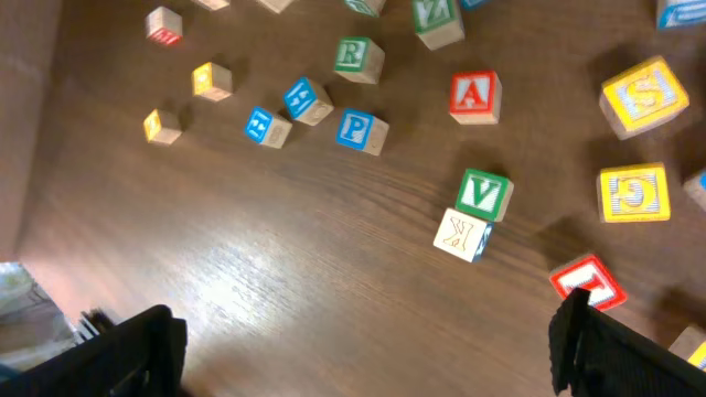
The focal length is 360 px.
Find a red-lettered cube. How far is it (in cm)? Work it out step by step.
Location: (162, 18)
Edge pixels: (147, 26), (181, 26)
Size in the image = 181 − 147 = 34 px
Actual size ≈ 4.3 cm
Depth = focal length × actual size / size in the image = 360 × 4.3 / 34 = 45.5 cm
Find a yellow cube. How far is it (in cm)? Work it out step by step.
Location: (212, 77)
Edge pixels: (193, 81), (231, 81)
Size in the image = 231 − 193 = 38 px
Actual size ≈ 4.2 cm
Depth = focal length × actual size / size in the image = 360 × 4.2 / 38 = 39.8 cm
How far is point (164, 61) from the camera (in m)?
0.51
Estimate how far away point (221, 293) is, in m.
0.42
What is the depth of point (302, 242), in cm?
36.5
